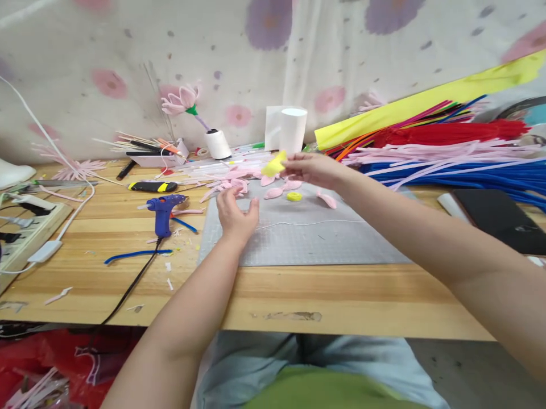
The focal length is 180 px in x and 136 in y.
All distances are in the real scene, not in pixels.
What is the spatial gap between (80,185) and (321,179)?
2.249 feet

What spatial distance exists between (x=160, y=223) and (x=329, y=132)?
0.520 meters

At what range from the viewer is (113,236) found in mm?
355

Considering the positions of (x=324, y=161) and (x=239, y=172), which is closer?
(x=324, y=161)

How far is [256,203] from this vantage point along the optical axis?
1.050 ft

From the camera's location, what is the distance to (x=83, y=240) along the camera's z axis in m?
0.345

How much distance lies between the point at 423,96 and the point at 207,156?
576mm

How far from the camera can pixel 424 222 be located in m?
0.252

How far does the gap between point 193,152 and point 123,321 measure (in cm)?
57.5

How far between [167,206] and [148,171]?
28.8cm

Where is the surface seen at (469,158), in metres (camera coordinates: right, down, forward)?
(0.398, -0.126, 0.445)

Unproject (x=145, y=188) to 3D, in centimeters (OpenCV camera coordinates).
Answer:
(-34.6, -5.8, 44.3)

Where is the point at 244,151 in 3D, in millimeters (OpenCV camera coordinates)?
(-91, -222, 559)

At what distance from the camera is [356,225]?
380 mm

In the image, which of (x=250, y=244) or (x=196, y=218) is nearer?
(x=250, y=244)

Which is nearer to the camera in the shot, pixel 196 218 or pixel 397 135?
pixel 196 218

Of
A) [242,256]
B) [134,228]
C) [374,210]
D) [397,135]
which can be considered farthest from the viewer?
[397,135]

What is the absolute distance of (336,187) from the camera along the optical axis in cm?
31.2

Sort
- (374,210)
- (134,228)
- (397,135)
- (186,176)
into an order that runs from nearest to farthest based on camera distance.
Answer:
(374,210) < (134,228) < (397,135) < (186,176)

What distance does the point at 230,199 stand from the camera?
308 mm

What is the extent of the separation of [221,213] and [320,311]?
244 millimetres

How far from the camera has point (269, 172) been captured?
1.077 ft

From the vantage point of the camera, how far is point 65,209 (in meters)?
0.382
